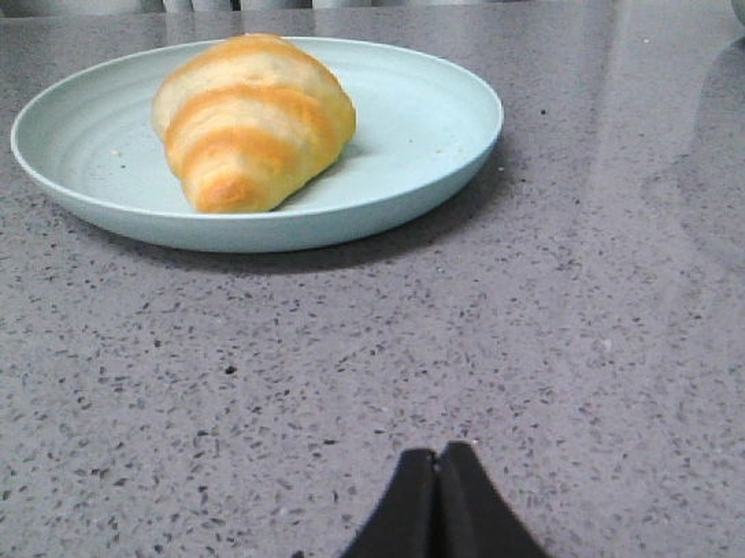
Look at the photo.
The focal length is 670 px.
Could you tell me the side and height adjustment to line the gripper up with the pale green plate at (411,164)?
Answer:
You'd go 12 mm left and 28 mm up.
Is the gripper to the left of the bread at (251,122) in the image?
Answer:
no
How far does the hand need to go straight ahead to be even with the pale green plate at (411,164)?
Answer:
Approx. 210 mm.
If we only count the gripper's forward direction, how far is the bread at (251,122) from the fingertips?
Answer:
167 mm along the approach axis.
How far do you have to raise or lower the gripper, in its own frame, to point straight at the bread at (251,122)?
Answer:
49 mm up.
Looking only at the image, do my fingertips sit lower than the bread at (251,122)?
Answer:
Yes.
